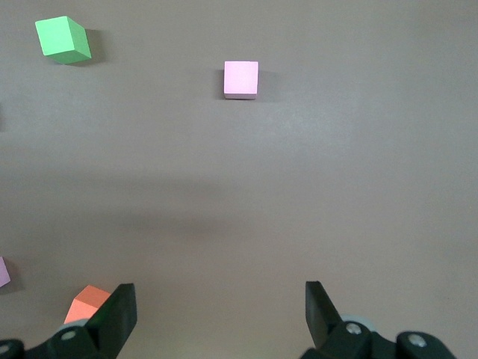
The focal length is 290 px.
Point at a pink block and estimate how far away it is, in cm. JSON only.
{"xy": [241, 74], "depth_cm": 53.4}
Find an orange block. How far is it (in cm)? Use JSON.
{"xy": [92, 297], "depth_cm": 62.7}
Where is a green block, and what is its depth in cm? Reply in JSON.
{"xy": [63, 41], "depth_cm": 52.4}
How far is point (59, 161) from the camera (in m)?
0.618
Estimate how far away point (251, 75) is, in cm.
53.4
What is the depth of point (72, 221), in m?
0.636
